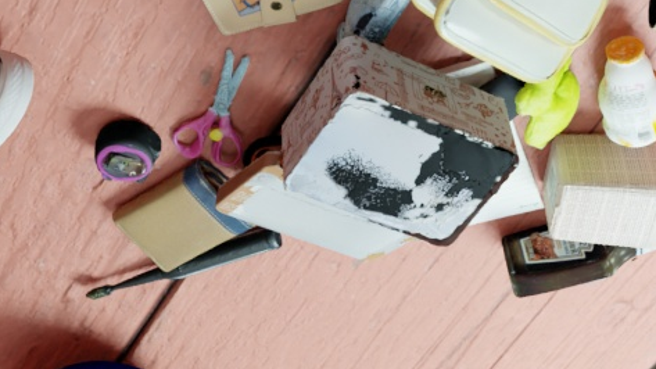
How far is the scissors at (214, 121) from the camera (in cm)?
117.2
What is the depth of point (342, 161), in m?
1.214
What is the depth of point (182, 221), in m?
1.231
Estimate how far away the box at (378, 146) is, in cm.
114.8
